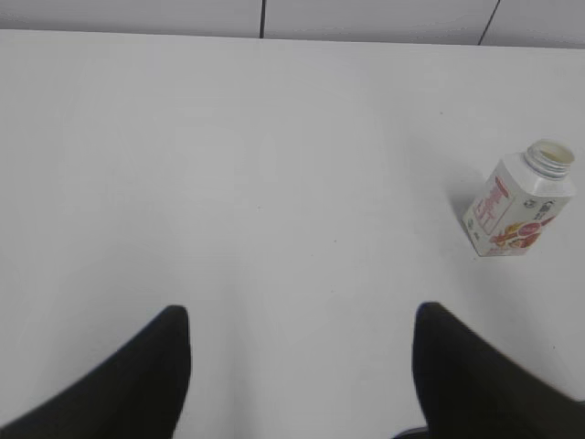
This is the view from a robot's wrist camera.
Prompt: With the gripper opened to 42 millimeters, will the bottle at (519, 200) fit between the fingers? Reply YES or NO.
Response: NO

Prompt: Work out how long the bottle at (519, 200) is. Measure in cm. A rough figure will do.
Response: 13 centimeters

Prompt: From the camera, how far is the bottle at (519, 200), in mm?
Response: 408 millimeters

